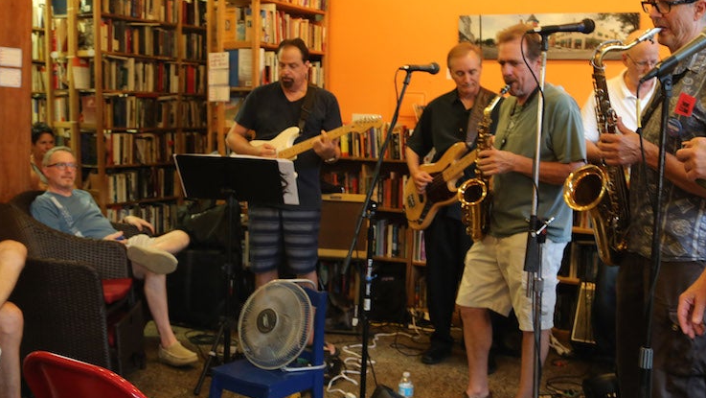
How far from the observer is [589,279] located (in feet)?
14.8

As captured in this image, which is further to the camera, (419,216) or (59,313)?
(419,216)

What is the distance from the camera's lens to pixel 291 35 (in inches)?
218

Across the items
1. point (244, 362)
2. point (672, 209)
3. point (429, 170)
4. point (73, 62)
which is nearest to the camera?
point (672, 209)

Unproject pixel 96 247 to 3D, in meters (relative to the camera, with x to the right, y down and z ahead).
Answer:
(-1.32, 0.25, 3.90)

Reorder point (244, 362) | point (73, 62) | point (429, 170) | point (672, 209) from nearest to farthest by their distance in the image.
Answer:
point (672, 209)
point (244, 362)
point (429, 170)
point (73, 62)

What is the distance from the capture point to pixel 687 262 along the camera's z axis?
2225mm

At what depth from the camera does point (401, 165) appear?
529cm

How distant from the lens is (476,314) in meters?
3.41

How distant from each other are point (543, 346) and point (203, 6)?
5.52 meters

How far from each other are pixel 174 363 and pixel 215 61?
7.43 feet

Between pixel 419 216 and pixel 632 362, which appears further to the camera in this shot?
pixel 419 216

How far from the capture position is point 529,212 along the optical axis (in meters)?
3.14

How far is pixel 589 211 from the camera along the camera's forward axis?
269 centimetres

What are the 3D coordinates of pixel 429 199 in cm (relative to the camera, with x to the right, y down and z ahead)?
(43, 1, 418)

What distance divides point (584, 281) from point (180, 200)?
4.12m

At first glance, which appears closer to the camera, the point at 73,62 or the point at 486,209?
the point at 486,209

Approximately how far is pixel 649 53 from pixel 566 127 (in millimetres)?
658

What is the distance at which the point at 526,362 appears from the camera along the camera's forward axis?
328 cm

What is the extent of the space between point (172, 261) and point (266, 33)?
196cm

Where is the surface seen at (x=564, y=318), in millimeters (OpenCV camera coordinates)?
(1385, 783, 4804)

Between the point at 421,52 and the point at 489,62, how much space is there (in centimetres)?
53

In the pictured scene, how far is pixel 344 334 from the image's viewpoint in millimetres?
4812
